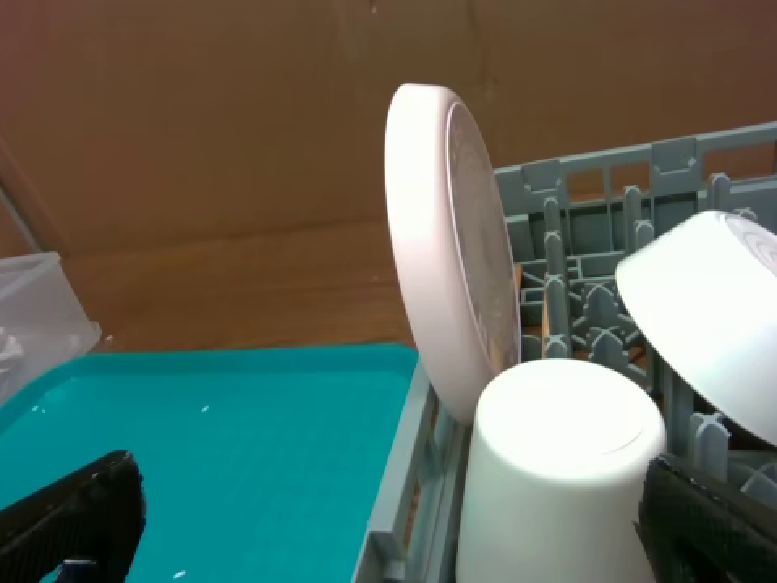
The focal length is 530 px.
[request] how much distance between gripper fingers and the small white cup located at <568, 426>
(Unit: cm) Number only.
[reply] 7.7
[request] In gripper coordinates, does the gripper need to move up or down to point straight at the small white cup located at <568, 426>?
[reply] down
